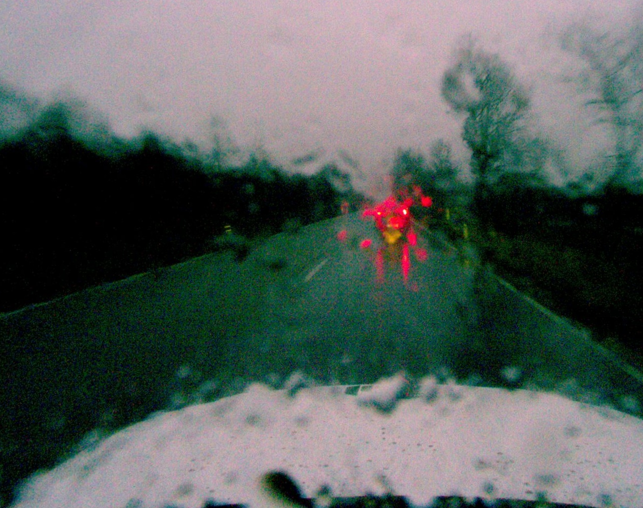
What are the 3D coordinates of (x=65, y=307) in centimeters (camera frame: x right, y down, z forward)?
(-387, 77, 821)

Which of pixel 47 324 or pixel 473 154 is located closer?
pixel 47 324

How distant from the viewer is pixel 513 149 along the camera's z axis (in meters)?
26.2

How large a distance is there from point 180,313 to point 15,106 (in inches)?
513

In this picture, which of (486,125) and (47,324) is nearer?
(47,324)

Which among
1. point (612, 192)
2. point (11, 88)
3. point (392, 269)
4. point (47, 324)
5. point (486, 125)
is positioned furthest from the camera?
point (486, 125)

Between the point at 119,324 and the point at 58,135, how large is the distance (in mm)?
17421

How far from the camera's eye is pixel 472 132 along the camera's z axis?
2670 cm

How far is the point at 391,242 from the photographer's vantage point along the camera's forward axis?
21.1m

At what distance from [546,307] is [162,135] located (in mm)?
21136

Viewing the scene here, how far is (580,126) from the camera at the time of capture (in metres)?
14.8

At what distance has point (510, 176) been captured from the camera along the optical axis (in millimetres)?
26322

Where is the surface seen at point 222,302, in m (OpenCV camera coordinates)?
(-1.52, 0.73, 8.16)

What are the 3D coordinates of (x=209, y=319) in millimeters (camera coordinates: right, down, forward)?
(-1447, 848, 6942)

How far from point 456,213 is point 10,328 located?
14530 mm

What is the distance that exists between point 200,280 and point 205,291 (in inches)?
47.3

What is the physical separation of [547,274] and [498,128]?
20.6 m

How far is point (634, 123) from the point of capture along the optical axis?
14.6 metres

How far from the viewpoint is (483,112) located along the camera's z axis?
25124 mm

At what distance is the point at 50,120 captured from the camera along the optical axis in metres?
21.9

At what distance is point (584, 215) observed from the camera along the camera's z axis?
16.2 m

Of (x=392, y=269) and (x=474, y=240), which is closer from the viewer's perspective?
(x=474, y=240)

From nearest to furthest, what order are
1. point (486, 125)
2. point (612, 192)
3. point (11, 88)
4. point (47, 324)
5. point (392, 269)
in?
point (47, 324) → point (612, 192) → point (11, 88) → point (392, 269) → point (486, 125)
